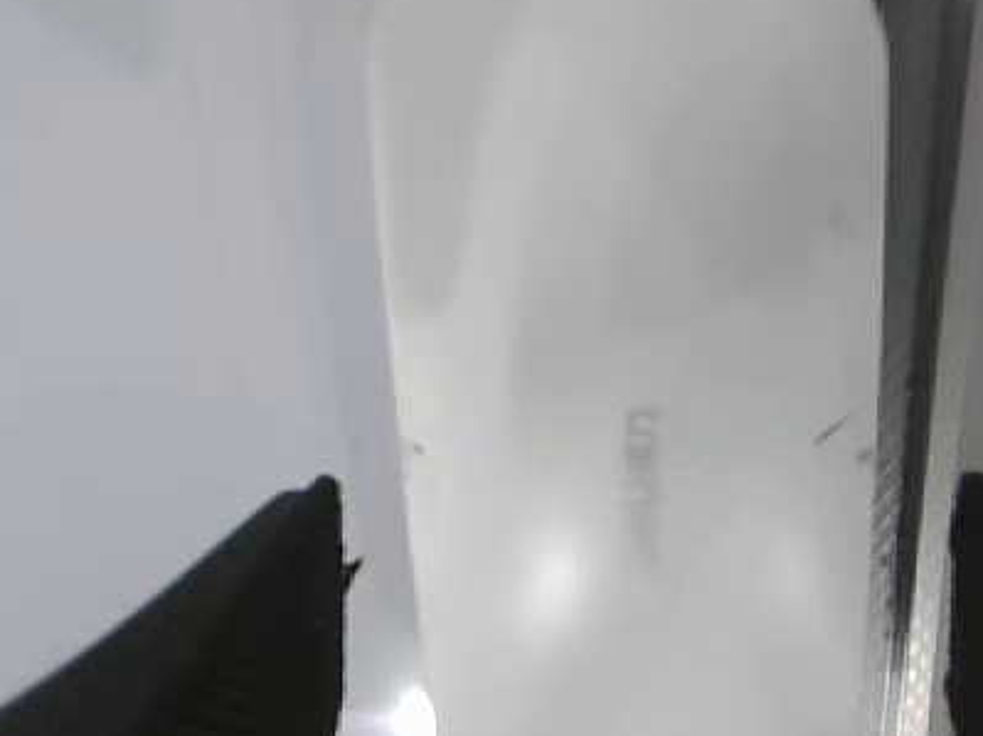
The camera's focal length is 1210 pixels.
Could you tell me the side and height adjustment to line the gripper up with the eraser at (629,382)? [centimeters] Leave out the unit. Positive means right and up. [-0.1, 0.4]
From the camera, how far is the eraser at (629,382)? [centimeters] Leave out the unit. 14.7
